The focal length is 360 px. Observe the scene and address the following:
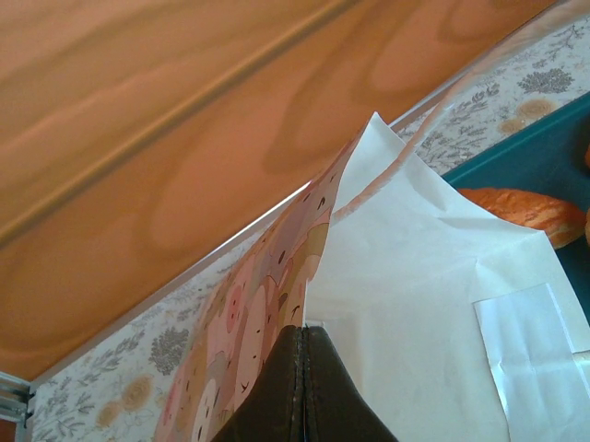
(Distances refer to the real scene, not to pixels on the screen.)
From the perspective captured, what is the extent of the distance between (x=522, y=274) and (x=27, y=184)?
503 millimetres

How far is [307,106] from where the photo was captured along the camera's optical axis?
0.509 meters

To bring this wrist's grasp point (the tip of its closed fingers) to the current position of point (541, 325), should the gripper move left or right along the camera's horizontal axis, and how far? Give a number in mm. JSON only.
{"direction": "right", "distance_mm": 185}

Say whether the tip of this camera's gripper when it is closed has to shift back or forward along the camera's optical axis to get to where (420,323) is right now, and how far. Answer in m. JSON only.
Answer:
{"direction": "forward", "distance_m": 0.201}

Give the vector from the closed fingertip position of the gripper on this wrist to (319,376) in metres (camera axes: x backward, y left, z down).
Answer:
(0.030, -0.003, -0.004)

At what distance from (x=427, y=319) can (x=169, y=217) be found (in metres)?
0.360

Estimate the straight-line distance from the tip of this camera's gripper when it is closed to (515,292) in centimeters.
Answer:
26.0

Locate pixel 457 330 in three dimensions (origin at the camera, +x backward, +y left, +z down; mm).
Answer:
(-296, -134, 91)

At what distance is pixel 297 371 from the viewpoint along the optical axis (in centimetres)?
6.9

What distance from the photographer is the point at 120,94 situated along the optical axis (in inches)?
15.61

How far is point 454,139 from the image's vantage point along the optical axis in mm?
481

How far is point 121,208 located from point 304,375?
17.94 inches

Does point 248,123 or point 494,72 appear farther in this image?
point 494,72

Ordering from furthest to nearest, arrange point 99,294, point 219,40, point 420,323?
point 99,294 > point 219,40 > point 420,323

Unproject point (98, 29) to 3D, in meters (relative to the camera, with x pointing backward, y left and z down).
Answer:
(-0.357, 0.198, -0.192)

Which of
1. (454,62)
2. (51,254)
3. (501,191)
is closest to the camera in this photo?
(501,191)

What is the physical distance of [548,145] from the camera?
16.17 inches

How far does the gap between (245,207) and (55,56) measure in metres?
0.291

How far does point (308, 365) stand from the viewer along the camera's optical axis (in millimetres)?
71

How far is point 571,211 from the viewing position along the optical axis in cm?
32.2

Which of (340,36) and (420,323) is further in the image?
(340,36)

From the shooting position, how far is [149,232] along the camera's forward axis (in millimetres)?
498

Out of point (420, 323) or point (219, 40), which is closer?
point (420, 323)

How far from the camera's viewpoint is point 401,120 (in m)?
0.563

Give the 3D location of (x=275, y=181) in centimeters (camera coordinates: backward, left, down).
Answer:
(-54.6, 3.1, -5.8)

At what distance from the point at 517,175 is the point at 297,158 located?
0.288 meters

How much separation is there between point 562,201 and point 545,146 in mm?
115
